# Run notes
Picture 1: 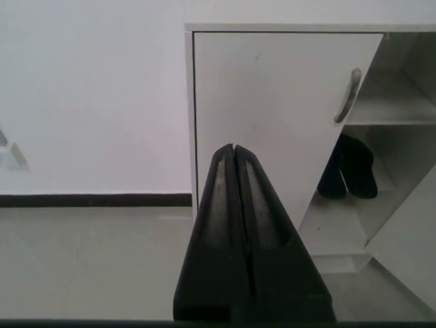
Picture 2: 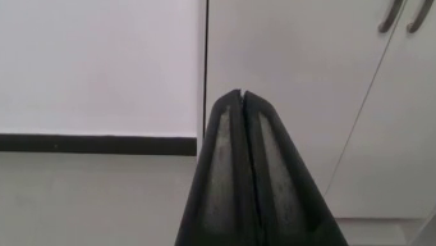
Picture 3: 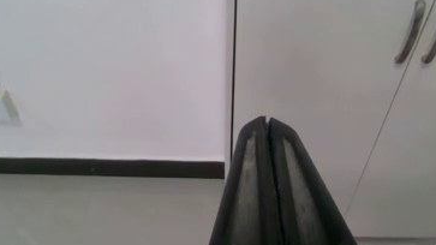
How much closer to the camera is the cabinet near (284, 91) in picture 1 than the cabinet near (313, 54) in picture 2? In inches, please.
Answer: 6.2 in
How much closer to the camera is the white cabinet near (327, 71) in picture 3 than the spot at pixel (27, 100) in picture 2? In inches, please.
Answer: 20.0 in
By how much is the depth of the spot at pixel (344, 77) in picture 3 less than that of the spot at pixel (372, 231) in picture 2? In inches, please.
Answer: 20.2 in
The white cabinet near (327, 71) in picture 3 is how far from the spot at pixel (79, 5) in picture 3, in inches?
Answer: approximately 22.7 in
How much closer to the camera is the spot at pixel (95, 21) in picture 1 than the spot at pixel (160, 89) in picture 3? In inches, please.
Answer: 14.0 in
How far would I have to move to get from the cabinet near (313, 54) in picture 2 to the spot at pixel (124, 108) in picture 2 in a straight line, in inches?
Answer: approximately 25.6 in
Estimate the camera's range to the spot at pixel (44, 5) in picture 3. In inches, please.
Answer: approximately 34.8 in
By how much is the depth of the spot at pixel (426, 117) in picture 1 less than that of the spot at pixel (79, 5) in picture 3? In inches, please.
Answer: 9.5 in
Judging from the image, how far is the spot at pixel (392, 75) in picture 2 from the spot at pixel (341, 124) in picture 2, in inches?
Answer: approximately 5.1 in
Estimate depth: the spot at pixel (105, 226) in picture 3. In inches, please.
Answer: approximately 45.3 in
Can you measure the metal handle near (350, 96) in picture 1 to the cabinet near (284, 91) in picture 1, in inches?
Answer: approximately 4.2 in
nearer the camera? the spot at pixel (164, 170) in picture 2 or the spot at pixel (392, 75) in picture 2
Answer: the spot at pixel (392, 75) in picture 2
